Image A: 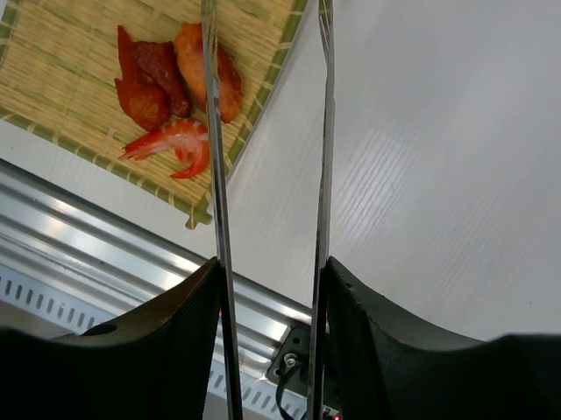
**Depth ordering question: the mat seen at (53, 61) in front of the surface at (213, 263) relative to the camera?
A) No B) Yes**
A

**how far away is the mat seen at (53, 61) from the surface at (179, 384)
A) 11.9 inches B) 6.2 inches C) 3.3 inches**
A

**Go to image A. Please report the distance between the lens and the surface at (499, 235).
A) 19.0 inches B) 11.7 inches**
B

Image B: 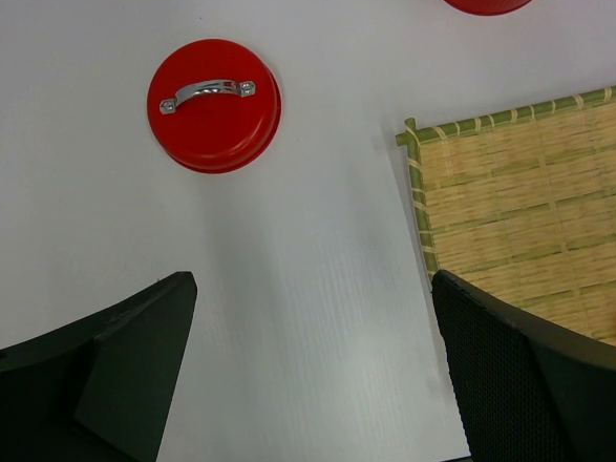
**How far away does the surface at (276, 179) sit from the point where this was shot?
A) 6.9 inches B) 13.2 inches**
B

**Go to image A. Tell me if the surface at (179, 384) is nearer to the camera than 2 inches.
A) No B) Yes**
A

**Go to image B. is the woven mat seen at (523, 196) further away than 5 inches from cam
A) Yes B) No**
A

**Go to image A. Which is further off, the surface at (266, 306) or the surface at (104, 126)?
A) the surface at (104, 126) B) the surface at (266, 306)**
B

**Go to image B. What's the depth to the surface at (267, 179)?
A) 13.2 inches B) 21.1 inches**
A

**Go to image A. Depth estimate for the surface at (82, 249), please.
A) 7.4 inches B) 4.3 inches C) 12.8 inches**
C

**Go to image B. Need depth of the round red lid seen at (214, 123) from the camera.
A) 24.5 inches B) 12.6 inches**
B

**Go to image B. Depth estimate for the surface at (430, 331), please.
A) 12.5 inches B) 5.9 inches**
A

